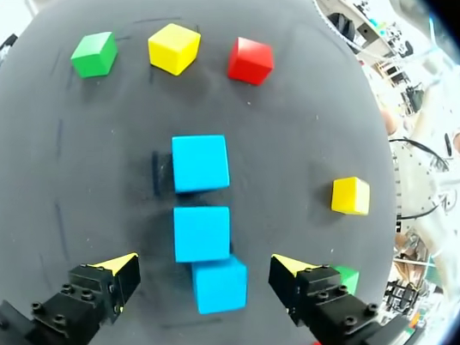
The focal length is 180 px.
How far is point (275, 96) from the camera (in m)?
0.143
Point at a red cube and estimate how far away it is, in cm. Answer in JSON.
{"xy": [251, 58], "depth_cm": 10.9}
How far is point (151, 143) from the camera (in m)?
0.123
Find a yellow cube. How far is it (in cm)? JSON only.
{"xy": [351, 191], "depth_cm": 12.1}
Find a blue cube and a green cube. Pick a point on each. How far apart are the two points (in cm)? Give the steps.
Blue cube: pixel (200, 159), depth: about 9.8 cm
Green cube: pixel (93, 57), depth: about 9.3 cm
Offset in the image plane: about 12.2 cm
Depth offset = 9.8 - 9.3 = 0.5 cm
Distance = sqrt(offset in the image plane^2 + depth offset^2) = sqrt(12.2^2 + 0.5^2) = 12.2 cm
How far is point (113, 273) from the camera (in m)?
0.074
